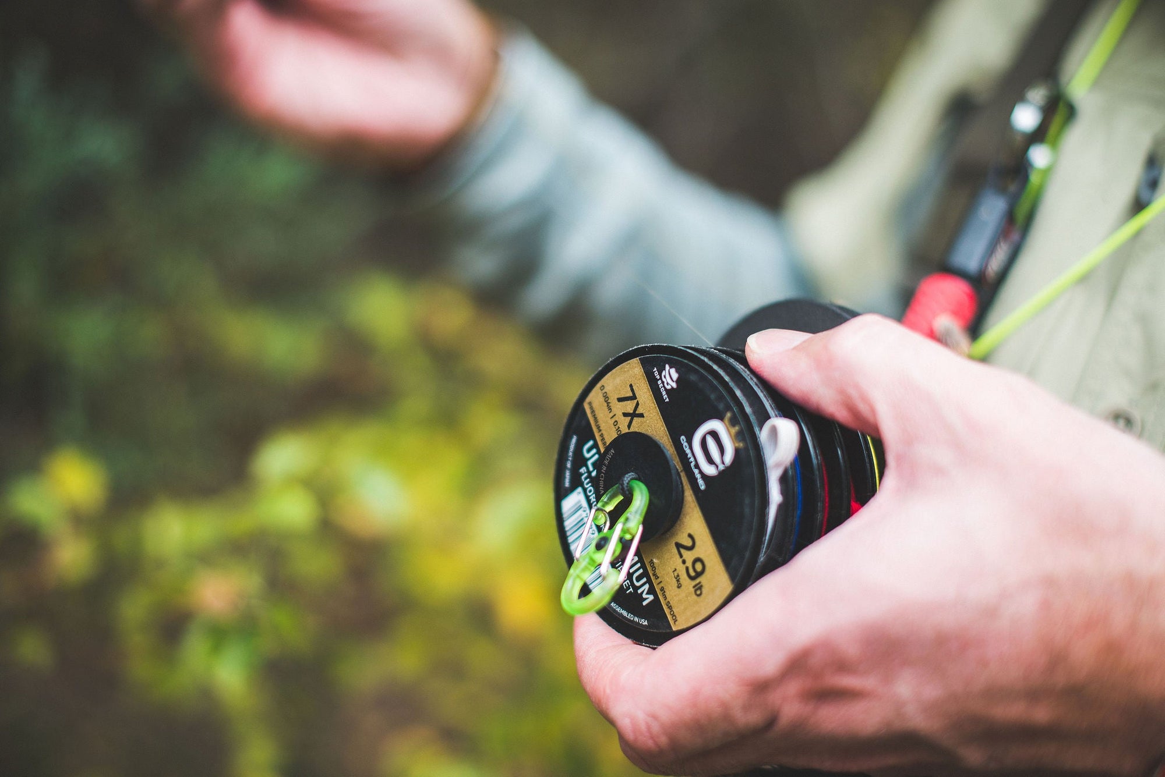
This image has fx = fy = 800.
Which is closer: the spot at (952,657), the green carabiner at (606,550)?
The spot at (952,657).
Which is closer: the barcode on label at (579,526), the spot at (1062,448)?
The spot at (1062,448).
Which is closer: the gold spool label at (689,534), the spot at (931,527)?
The spot at (931,527).
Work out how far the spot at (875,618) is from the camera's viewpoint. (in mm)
124 mm.
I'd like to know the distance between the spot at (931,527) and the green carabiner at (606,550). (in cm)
5.5 cm.
